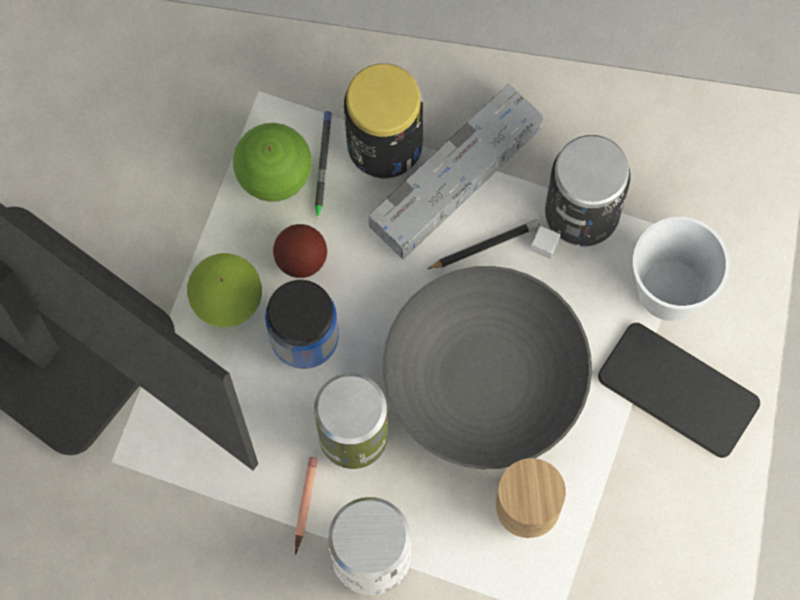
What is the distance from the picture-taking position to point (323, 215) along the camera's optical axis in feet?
7.44

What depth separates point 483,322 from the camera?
2232 mm

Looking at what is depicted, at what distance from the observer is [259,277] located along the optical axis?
7.256ft

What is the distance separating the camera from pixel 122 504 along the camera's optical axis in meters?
2.19

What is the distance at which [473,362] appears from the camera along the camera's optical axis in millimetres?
2223

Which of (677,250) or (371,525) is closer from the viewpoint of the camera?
(371,525)

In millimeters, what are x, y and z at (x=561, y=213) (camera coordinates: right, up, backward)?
(153, 82, -2185)

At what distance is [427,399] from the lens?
2209 mm

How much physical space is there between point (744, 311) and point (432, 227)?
1.027ft

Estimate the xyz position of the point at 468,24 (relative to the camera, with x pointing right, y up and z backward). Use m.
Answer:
(0.090, 0.363, -3.049)

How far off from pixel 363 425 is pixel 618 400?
276mm

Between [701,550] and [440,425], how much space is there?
27.2 cm

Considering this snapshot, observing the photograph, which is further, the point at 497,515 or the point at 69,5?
the point at 69,5

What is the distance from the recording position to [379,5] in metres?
3.06

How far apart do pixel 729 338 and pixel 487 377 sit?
0.779 feet

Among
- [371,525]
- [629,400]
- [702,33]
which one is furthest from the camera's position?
[702,33]

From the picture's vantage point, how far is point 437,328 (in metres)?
2.23

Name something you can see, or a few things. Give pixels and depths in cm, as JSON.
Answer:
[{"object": "cylinder", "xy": [530, 498], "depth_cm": 211.7}, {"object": "cup", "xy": [679, 267], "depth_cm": 224.7}]
